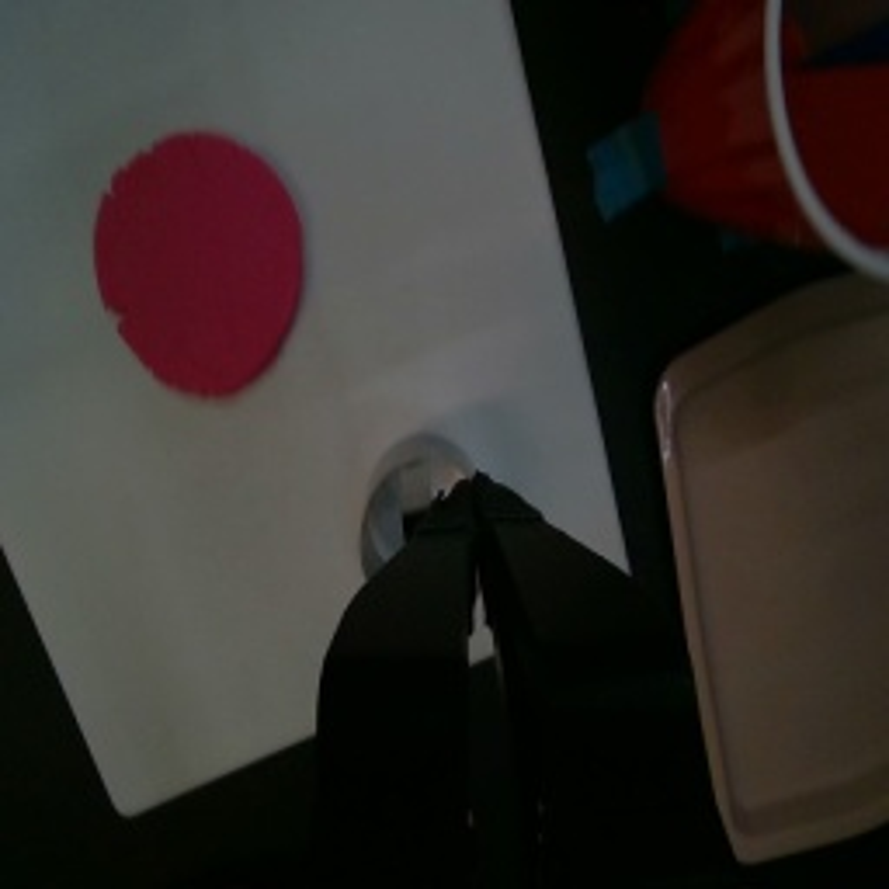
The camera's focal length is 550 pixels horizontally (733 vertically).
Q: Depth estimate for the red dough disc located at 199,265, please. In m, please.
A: 0.225 metres or so.
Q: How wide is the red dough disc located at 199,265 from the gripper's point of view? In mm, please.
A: Approximately 85 millimetres.
